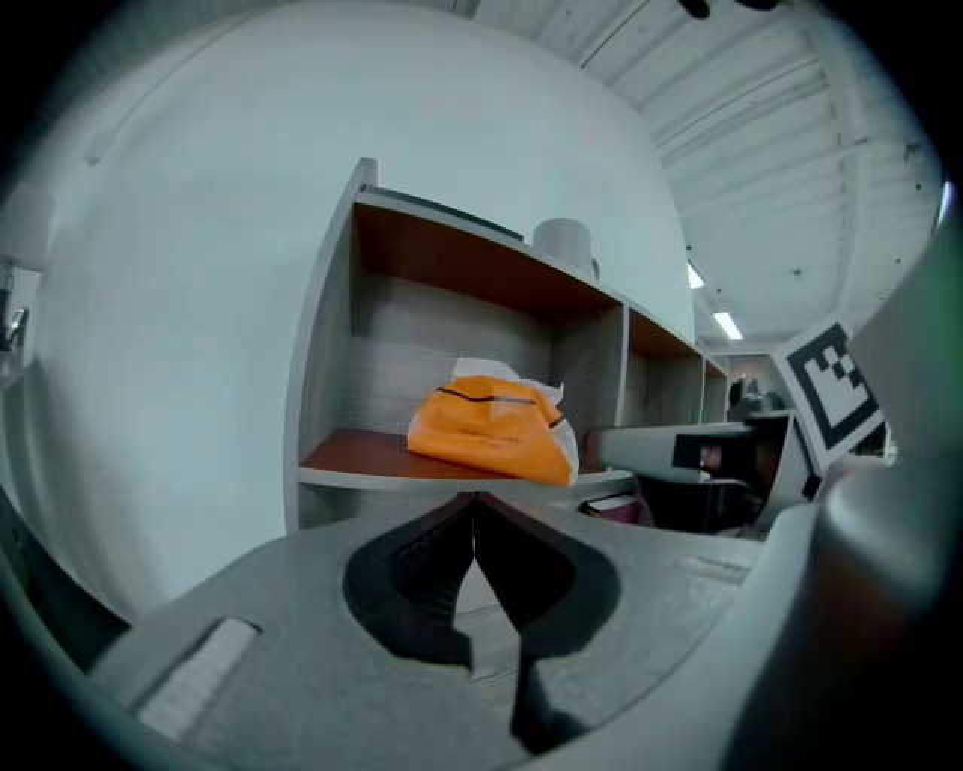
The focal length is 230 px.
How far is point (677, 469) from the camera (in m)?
0.098
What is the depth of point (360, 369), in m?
0.260
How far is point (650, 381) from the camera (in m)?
0.471
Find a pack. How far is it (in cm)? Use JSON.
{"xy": [489, 431], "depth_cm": 19.8}
